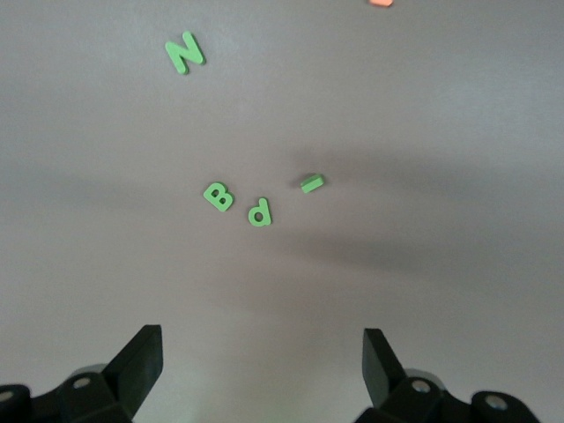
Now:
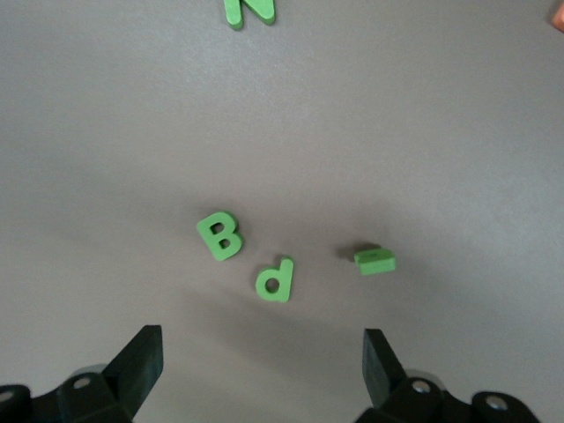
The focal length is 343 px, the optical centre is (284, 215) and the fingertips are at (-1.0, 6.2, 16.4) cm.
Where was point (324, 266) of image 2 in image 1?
[286, 195]
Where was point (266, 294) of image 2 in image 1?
[257, 223]
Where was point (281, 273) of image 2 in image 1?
[261, 208]
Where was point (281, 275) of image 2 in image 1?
[261, 209]
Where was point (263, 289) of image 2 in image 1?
[254, 220]
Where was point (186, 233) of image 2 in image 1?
[196, 201]
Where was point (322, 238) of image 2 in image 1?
[279, 179]
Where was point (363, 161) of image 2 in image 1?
[287, 126]
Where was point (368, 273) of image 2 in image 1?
[308, 191]
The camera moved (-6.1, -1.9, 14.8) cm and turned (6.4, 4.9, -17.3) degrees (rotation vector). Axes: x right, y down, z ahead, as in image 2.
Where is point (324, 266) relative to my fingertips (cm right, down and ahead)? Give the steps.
In image 1: (286, 195)
Lens distortion: small
Corrected for the turn = (286, 195) rotated by (-6.4, -4.9, 17.3) degrees = (257, 230)
Shift in x = 257 - 324 = -67 px
Pixels from centre = 257 - 284 = -27 px
Depth = (focal length × move right - pixels from centre × move ahead) / shift = (343 × (-6.1) - (-27) × 14.8) / (-67) = (-2092.3 - (-399.6)) / (-67) = -1692.7 / (-67) = 25.3 cm
Right of the camera = (x - centre x) × depth / focal length = (324 - 284) × 25.3 / 343 = 3.0 cm
Down from the camera = (y - centre y) × depth / focal length = (266 - 215) × 25.3 / 343 = 3.8 cm
From the fingertips = (right, down, depth) - fingertips = (3.0, 3.8, 25.3) - (-1.0, 6.2, 16.4) = (4.0, -2.4, 8.9) cm
If I closed now, would that point be between the fingertips? no
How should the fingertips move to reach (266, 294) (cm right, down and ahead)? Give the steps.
In image 1: (257, 223)
Lens distortion: small
Corrected for the turn = (257, 223) rotated by (-6.4, -4.9, 17.3) degrees = (220, 248)
Shift in x = 220 - 266 = -46 px
Pixels from centre = 220 - 284 = -64 px
Depth = (focal length × move right - pixels from centre × move ahead) / shift = (343 × (-6.1) - (-64) × 14.8) / (-46) = (-2092.3 - (-947.2)) / (-46) = -1145.1 / (-46) = 24.9 cm
Right of the camera = (x - centre x) × depth / focal length = (266 - 284) × 24.9 / 343 = -1.3 cm
Down from the camera = (y - centre y) × depth / focal length = (294 - 215) × 24.9 / 343 = 5.7 cm
From the fingertips = (right, down, depth) - fingertips = (-1.3, 5.7, 24.9) - (-1.0, 6.2, 16.4) = (-0.3, -0.5, 8.5) cm
If I closed now, would that point be between the fingertips? no
